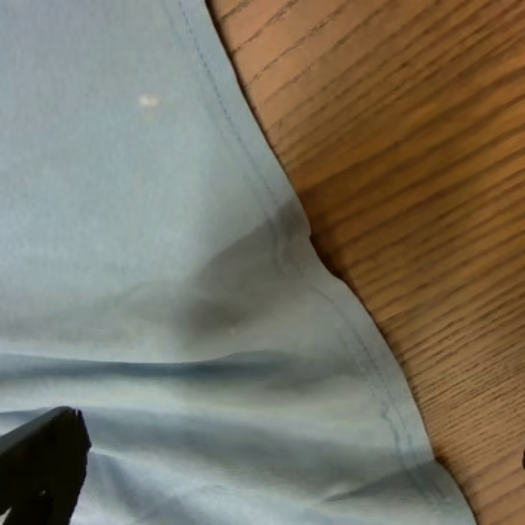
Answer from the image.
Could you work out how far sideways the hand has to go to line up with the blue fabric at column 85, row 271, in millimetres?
left: 97 mm
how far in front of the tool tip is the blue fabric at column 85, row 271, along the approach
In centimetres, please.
11.2 cm
